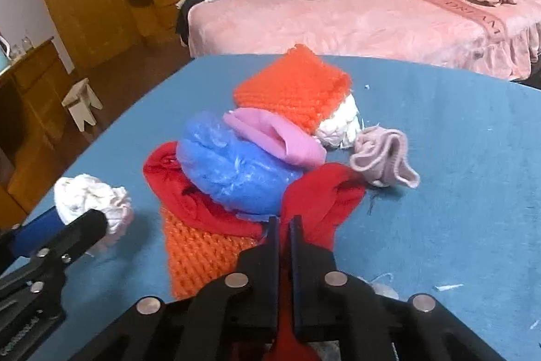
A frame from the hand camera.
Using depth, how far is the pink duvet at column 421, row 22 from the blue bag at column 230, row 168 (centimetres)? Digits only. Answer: 64.1
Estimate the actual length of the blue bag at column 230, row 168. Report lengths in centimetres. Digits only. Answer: 7.3
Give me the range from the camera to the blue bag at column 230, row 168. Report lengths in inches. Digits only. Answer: 6.4
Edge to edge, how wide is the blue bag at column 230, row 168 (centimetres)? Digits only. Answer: 4.3
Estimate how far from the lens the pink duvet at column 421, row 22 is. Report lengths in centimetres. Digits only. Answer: 58.0
